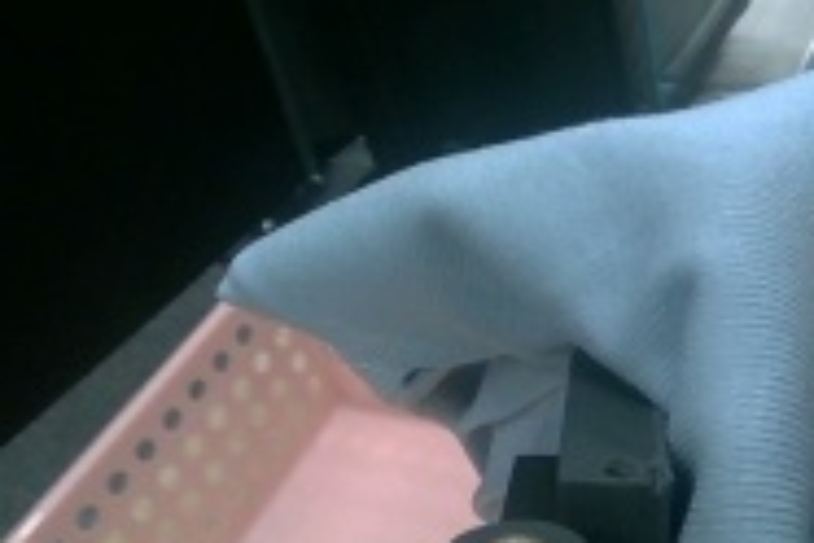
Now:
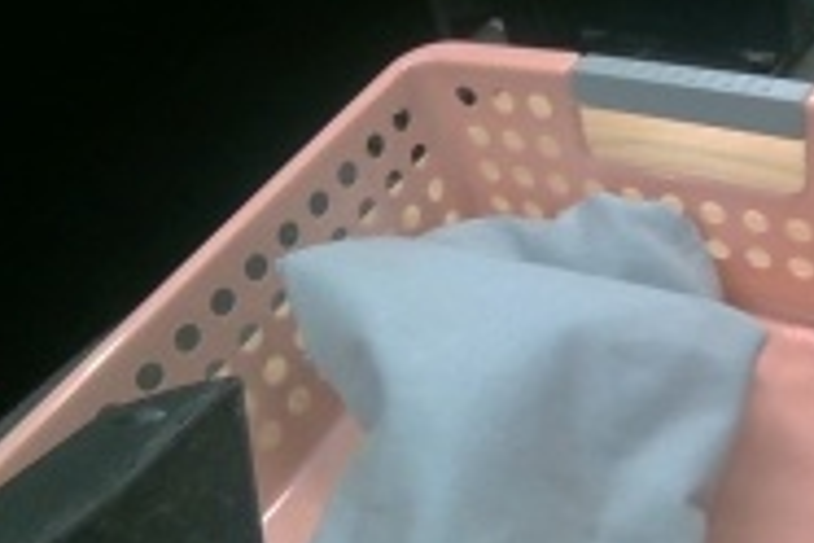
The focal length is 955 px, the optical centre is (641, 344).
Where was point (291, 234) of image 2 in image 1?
[174, 415]
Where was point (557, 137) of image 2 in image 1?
hidden
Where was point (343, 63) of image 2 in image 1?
[208, 190]
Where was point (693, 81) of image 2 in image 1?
hidden
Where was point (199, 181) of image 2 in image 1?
[64, 313]
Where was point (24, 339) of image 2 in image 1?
out of view
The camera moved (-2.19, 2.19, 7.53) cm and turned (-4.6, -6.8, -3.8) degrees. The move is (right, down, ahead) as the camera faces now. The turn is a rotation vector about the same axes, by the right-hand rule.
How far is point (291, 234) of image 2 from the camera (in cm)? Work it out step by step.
In image 1: (174, 415)
Lens distortion: small
Without the rotation = (174, 415) rotated by (4.6, 6.8, 3.8) degrees = (307, 311)
Parallax in y = 311 - 234 = 77 px
Pixels from centre = 311 - 344 = -33 px
Depth = (focal length * move down - pixels from centre * move ahead) / parallax = (955 * 2.19 - (-33) * 7.53) / 77 = (2091.45 - (-248.49)) / 77 = 2339.94 / 77 = 30.4 cm
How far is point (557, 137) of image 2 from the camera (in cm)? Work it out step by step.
In image 1: hidden, so can't triangulate
Depth ~ 32.3 cm
